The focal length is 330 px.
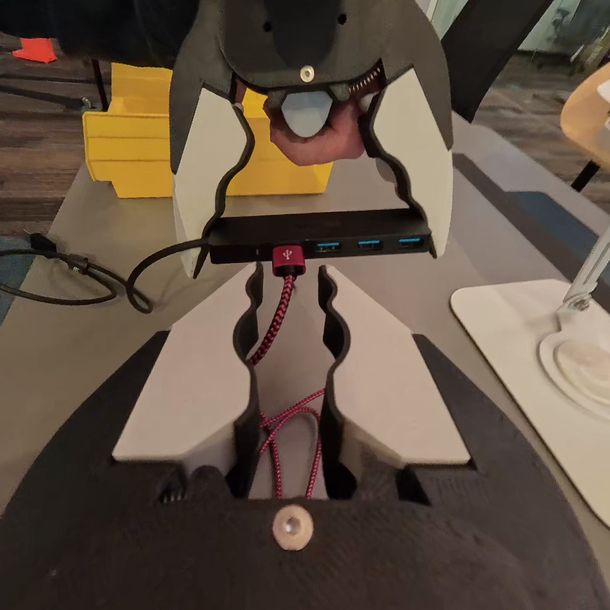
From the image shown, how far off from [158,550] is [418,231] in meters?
0.15

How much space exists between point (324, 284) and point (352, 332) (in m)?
0.03

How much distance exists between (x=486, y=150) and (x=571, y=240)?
271mm

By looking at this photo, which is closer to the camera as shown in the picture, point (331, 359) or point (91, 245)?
point (331, 359)

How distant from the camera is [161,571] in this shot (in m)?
0.04

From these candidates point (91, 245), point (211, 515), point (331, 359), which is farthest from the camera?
point (91, 245)

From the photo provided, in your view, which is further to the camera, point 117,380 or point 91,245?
point 91,245

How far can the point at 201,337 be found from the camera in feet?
0.30

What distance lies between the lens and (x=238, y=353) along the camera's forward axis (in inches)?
3.39

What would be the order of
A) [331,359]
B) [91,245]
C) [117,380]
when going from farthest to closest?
[91,245], [331,359], [117,380]

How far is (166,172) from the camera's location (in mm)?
378

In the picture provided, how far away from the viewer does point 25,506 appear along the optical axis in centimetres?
5.4

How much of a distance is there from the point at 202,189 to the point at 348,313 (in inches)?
4.09

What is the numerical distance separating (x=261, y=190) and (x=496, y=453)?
0.42 meters

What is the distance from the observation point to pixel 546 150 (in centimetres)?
256.6

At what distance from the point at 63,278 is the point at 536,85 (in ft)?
16.88

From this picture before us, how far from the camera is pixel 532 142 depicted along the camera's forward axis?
2.65 m

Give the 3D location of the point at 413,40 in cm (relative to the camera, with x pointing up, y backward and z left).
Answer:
(11.3, -14.1, -4.6)

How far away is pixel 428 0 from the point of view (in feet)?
13.30

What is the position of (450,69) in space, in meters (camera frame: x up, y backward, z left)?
(0.821, -1.163, -0.501)

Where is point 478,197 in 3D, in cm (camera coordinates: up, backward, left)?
(16.3, -51.1, -26.0)

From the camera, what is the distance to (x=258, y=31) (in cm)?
13.3
